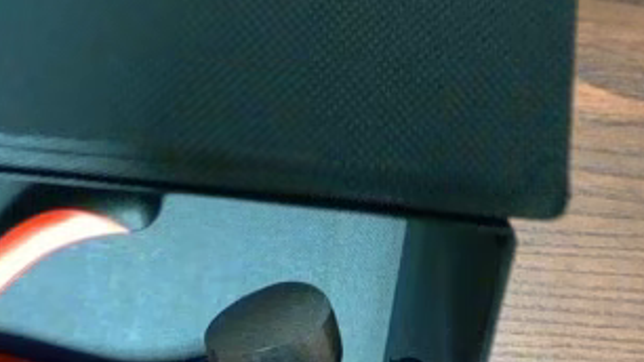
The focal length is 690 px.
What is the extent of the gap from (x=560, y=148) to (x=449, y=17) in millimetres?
21

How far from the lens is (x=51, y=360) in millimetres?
188

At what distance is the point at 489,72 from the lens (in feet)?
0.282

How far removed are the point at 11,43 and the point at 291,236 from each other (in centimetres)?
10.1

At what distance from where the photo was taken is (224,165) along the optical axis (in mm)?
84

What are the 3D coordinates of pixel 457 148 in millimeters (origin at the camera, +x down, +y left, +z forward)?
(-4, -17, 85)

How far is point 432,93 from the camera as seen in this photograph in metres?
0.086

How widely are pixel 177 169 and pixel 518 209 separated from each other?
43 millimetres

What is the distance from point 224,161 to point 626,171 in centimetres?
12.2

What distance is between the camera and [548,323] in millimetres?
185

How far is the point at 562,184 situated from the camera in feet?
0.281

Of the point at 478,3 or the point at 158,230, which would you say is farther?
the point at 158,230

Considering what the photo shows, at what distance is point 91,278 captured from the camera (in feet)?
0.588

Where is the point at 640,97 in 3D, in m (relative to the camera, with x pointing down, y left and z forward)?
(-0.020, -0.076, 0.163)

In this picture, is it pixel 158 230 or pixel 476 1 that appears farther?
pixel 158 230

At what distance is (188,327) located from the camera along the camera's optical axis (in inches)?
7.28

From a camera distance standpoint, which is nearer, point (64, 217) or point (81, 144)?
point (81, 144)

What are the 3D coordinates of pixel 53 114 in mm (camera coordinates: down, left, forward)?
(-8, 34, 84)

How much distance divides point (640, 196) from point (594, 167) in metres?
0.015

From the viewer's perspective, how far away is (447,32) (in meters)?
0.086

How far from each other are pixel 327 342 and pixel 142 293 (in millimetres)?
109
